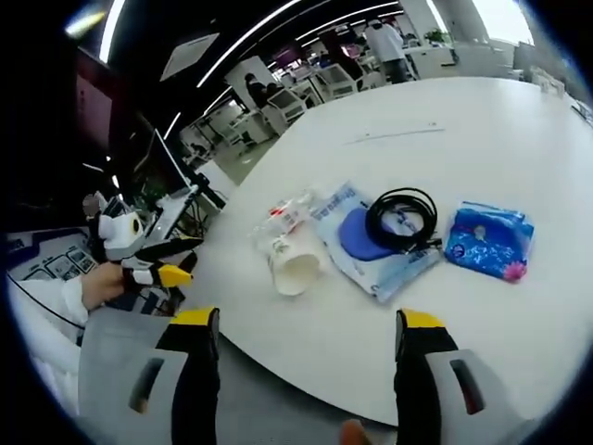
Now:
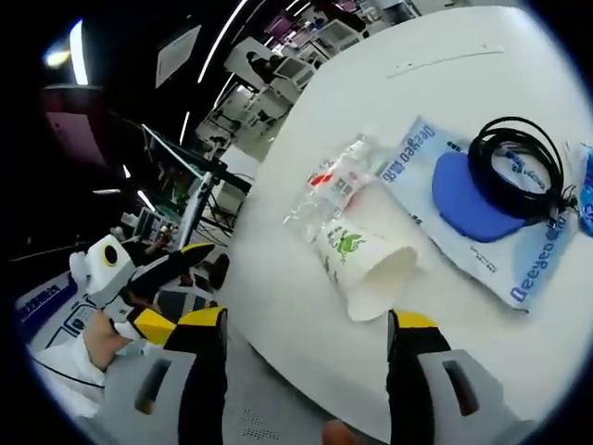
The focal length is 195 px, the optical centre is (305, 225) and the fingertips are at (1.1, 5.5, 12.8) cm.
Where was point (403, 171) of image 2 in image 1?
[327, 215]
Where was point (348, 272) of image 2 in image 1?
[276, 262]
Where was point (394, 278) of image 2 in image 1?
[306, 273]
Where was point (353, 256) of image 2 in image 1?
[281, 255]
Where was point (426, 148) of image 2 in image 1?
[345, 203]
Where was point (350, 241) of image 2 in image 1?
[282, 247]
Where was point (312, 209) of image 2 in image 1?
[268, 230]
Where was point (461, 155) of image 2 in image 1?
[365, 210]
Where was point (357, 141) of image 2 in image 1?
[303, 192]
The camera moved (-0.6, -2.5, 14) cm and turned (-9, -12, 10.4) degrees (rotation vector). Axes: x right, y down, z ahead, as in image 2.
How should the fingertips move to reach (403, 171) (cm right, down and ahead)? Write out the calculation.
In image 1: (327, 215)
Lens distortion: too large to triangulate
Depth ~ 19.2 cm
Right of the camera ~ 11.0 cm
Down from the camera ~ -6.0 cm
From the fingertips = (right, down, depth) - fingertips = (11.0, -6.0, 19.2) - (1.1, 5.5, 12.8) = (9.9, -11.5, 6.4) cm
If I closed now, would that point be between the fingertips? no
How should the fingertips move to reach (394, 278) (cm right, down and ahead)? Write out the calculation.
In image 1: (306, 273)
Lens distortion: too large to triangulate
Depth ~ 14.9 cm
Right of the camera ~ 7.6 cm
Down from the camera ~ 4.5 cm
From the fingertips = (right, down, depth) - fingertips = (7.6, 4.5, 14.9) - (1.1, 5.5, 12.8) = (6.5, -1.0, 2.1) cm
If I closed now, would that point be between the fingertips? no
